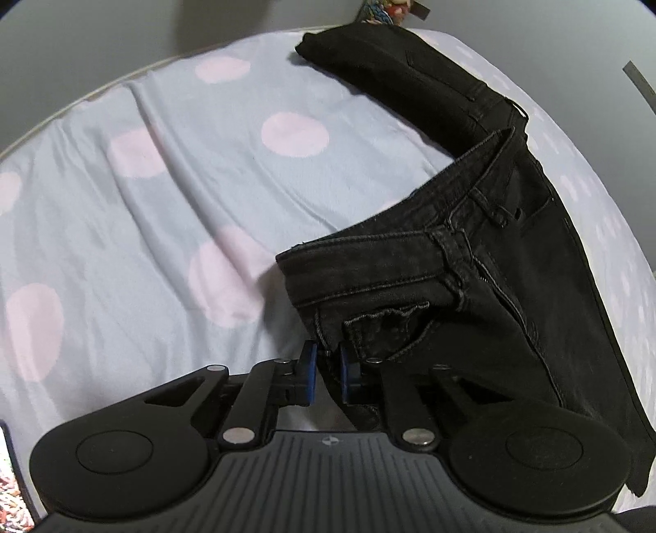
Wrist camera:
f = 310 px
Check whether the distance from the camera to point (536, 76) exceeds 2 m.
No.
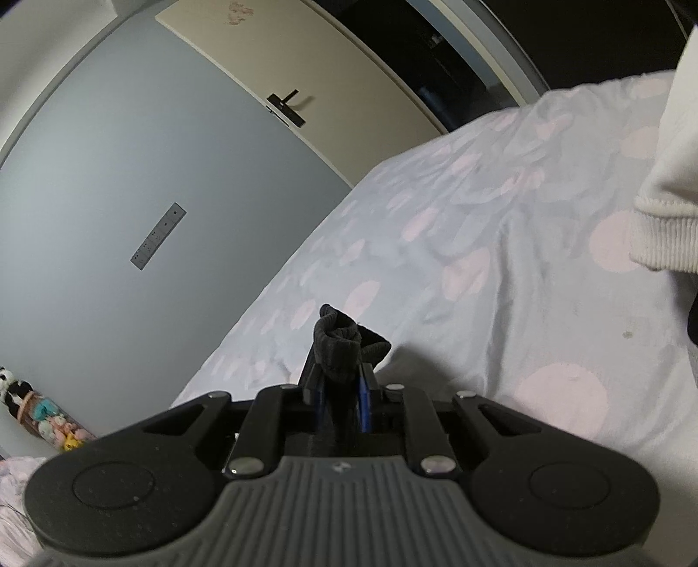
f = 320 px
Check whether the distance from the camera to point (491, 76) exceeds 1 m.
Yes.
